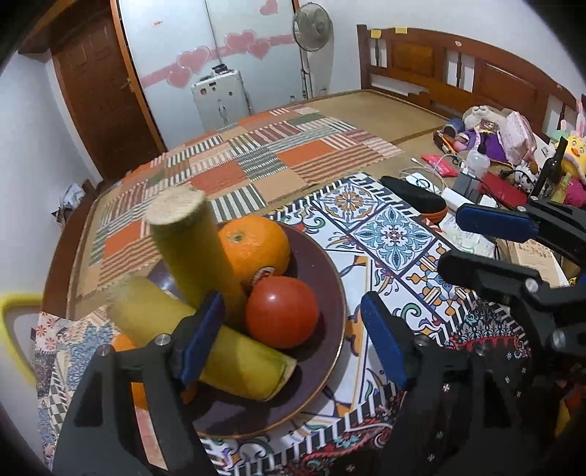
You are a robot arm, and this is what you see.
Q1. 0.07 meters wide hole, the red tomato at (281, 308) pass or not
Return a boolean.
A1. true

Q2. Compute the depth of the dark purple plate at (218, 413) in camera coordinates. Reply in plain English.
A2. I'd say 0.110 meters.

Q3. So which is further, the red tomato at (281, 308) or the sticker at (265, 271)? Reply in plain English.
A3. The sticker is further away.

